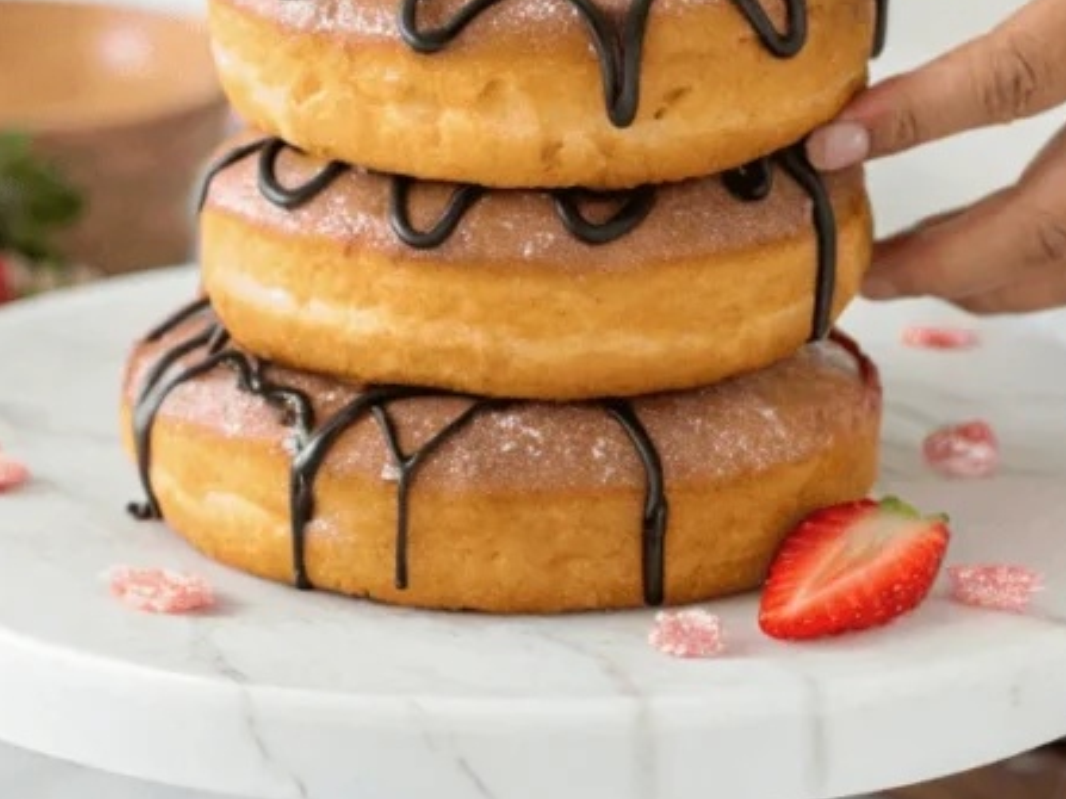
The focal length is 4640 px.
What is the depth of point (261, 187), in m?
0.914
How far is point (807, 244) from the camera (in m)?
0.914
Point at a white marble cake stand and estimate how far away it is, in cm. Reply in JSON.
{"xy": [480, 733], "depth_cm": 83.9}
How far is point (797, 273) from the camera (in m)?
0.913
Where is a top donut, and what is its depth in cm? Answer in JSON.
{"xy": [549, 1], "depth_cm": 87.9}
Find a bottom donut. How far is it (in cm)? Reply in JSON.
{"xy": [490, 475], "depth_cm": 89.0}
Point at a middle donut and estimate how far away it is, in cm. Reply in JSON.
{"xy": [525, 273], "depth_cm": 88.4}
